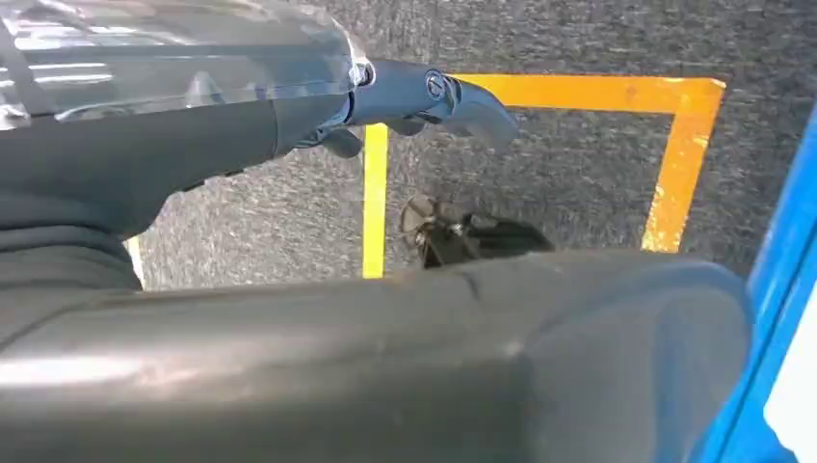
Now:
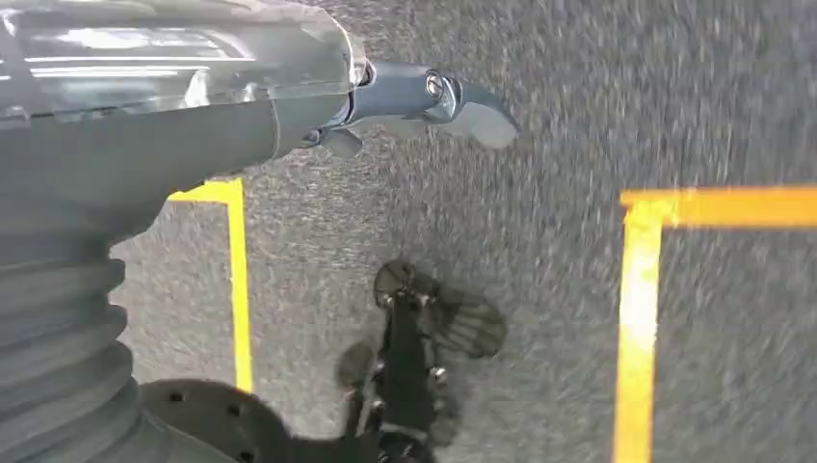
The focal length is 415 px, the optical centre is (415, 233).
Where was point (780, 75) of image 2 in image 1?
out of view
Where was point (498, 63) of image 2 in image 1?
out of view
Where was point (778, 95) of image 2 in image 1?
out of view
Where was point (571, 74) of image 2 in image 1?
out of view
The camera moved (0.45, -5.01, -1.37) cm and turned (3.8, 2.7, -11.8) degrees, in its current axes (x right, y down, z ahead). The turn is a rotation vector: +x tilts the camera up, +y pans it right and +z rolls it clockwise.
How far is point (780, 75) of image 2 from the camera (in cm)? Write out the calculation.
Match in image 1: out of view, so can't triangulate
Depth ≈ 26.1 cm
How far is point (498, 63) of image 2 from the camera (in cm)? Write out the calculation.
Match in image 1: out of view, so can't triangulate
Depth ≈ 32.7 cm
